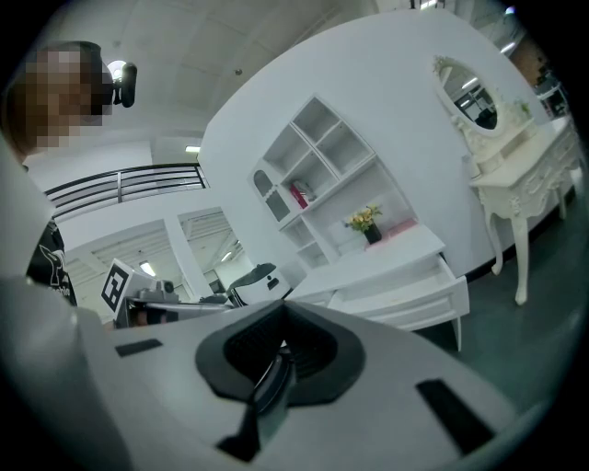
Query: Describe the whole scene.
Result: A tilted fisheye view shows a bright room with a white desk and shelving unit against a white wall, with flowers in a dark pot on the desk. To the right is an ornate white dressing table with an oval mirror, and to the left are a dark railing and a person whose face is pixelated. Part of the pale gripper with dark parts fills the foreground.
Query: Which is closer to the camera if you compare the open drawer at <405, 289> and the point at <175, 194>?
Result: The open drawer at <405, 289>.
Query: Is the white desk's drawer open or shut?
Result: Open
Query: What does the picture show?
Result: A wide-angle view past a gripper of a room with a white desk and shelves, a vase of flowers, and an ornate dressing table with a mirror.
